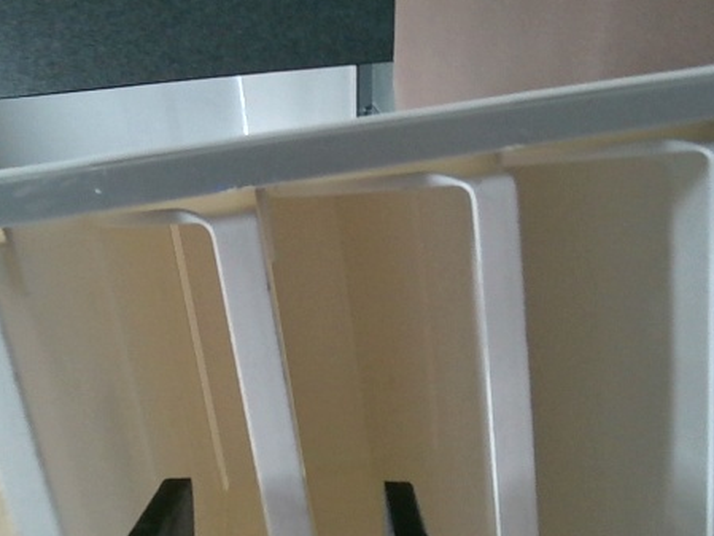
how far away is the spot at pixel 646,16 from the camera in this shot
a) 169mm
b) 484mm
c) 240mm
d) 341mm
c
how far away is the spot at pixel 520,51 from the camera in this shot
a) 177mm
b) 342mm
b
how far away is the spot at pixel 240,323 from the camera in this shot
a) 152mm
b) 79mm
a
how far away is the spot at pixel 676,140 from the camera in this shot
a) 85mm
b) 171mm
b
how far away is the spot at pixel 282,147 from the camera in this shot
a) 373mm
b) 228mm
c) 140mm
c
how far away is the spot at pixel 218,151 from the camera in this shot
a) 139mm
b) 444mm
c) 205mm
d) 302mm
a
